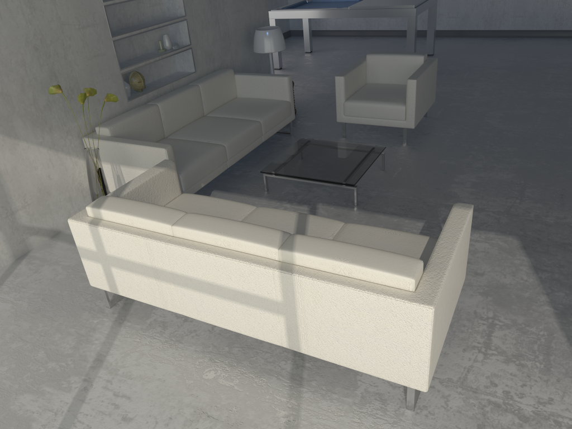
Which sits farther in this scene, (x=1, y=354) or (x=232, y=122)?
(x=232, y=122)

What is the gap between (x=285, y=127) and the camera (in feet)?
17.0

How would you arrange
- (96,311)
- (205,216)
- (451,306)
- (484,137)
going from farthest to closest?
(484,137)
(96,311)
(205,216)
(451,306)

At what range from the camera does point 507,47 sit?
7.35m

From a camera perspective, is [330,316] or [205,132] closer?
[330,316]

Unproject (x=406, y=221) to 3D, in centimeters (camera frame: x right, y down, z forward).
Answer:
(82, 5, 338)

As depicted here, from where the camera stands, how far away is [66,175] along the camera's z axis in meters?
3.64

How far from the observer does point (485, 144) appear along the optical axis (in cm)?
437

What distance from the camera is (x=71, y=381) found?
7.81 ft

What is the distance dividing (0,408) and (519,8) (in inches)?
328

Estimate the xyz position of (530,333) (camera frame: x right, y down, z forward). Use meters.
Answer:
(1.18, 0.57, 2.40)

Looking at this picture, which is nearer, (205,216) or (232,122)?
(205,216)

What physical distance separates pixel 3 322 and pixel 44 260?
619mm

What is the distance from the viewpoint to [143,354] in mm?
2499

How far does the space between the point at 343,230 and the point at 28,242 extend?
7.40ft

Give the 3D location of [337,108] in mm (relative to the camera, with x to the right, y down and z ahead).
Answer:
(487, -997, 4667)

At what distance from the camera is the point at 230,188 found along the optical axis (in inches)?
160

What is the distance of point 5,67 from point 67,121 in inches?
21.8

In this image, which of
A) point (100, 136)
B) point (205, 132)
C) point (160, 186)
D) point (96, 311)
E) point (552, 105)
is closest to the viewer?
point (96, 311)

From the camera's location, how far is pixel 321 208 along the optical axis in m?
3.63

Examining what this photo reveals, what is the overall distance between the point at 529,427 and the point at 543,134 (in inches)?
127

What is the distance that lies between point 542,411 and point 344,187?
1.96 metres

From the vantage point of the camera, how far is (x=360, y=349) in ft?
6.61
